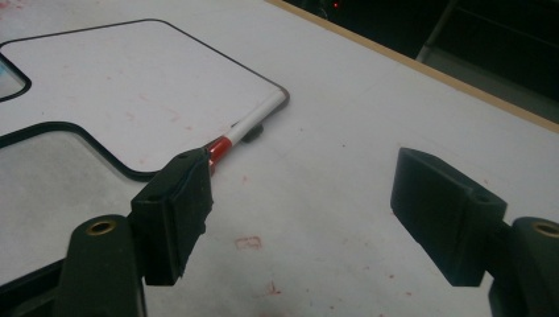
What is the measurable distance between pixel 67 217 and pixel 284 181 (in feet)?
0.401

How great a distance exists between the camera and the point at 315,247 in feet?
0.531

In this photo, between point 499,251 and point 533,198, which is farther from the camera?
point 533,198

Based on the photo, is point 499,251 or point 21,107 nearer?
point 499,251

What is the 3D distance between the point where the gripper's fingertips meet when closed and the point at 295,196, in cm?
7.6

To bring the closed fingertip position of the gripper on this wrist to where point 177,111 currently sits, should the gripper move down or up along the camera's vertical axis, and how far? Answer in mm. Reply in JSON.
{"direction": "up", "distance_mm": 42}

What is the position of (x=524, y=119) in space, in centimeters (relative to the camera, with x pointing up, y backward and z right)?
(4.6, -34.1, 29.4)

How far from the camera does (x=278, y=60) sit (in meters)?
0.323

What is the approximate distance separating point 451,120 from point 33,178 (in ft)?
1.159

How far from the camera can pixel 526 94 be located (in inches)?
51.70

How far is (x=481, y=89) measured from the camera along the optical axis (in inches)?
55.16

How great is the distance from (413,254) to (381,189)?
50mm

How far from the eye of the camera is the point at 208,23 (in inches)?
14.25

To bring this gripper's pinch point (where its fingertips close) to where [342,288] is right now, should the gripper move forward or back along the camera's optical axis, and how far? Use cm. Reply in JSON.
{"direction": "forward", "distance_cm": 3.5}

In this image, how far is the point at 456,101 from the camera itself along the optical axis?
1.113 ft

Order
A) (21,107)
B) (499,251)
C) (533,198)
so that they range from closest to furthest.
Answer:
1. (499,251)
2. (21,107)
3. (533,198)

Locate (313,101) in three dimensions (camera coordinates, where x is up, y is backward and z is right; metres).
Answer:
(0.055, -0.274, 0.033)

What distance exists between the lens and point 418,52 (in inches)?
59.44

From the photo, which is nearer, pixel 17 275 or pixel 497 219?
pixel 497 219

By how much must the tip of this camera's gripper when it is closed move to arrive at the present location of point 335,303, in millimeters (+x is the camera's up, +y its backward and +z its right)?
(-65, -30, 19)

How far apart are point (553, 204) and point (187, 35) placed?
38.0cm

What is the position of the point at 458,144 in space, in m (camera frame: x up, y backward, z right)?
(0.013, -0.270, 0.170)

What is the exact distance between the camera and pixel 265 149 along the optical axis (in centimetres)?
21.2

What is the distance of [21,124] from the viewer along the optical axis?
179 millimetres

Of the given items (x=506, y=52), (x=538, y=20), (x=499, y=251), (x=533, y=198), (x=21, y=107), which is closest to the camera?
(x=499, y=251)

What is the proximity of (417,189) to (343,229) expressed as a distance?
3.74 inches

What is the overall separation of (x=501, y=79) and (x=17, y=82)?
171.2 cm
